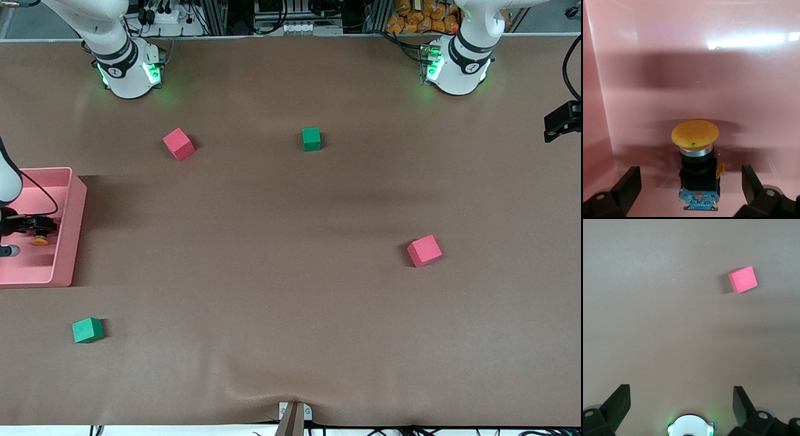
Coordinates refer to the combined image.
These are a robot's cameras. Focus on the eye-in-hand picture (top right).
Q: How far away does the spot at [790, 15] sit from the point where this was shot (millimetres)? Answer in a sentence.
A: Along the camera's viewing axis, the spot at [790, 15] is 123 mm out.
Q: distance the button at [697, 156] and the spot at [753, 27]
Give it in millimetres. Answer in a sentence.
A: From the button at [697, 156] to the spot at [753, 27] it is 111 mm.
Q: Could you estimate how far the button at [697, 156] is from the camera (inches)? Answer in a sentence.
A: From the lens, the button at [697, 156] is about 5.7 in away.
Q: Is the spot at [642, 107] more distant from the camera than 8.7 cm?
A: Yes.
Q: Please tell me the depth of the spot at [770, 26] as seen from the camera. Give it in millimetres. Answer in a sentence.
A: The spot at [770, 26] is at a depth of 128 mm.
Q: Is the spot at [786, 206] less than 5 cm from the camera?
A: No.
